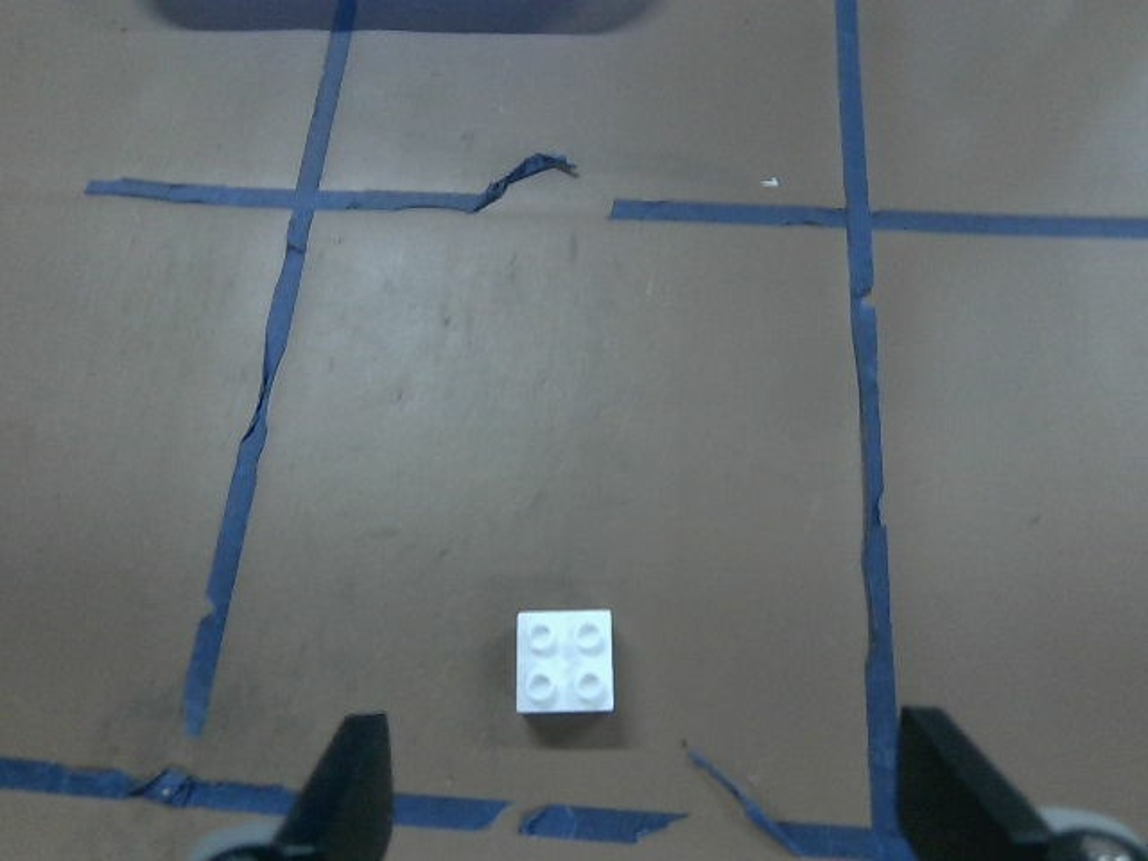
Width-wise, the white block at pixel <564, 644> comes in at 0.03 metres.
